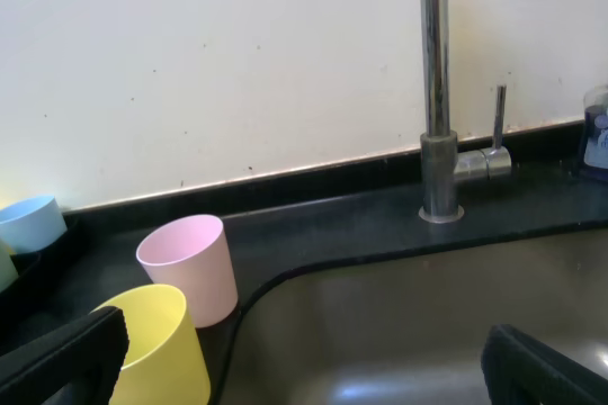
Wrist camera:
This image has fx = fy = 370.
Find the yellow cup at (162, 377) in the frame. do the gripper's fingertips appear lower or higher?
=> The gripper's fingertips are higher in the frame.
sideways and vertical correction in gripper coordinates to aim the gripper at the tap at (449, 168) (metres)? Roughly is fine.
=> The in-plane displacement from the gripper axis to the tap at (449, 168) amounts to 0.14 metres to the right and 0.07 metres down.
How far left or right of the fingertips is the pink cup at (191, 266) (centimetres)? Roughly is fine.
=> 9 centimetres to the left.
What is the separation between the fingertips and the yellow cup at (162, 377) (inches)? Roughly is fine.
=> Close to 6 inches.
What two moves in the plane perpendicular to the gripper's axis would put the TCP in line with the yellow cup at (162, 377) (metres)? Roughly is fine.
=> Shift 0.08 metres to the left and 0.11 metres down.
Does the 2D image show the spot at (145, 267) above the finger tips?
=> Yes.
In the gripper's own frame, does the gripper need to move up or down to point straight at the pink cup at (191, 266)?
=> For pointing at the pink cup at (191, 266), the required vertical shift in the end effector's frame is down.
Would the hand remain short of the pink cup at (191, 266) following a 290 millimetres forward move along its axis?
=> no
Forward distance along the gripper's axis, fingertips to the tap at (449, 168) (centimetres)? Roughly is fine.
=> Approx. 29 centimetres.
